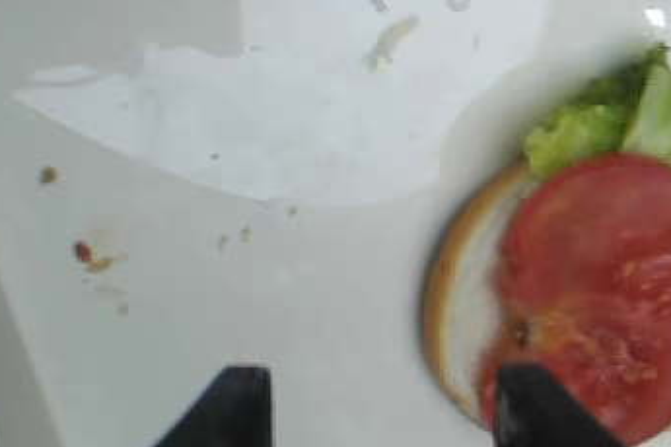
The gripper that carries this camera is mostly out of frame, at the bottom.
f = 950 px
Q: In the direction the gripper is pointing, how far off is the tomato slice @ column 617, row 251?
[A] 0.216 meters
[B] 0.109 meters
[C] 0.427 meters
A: [B]
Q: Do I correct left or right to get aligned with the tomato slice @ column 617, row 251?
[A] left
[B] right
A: [B]
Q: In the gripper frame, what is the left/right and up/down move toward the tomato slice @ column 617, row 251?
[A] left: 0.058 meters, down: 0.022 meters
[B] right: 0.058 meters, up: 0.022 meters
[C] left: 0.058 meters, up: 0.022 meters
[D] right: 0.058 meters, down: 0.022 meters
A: [D]
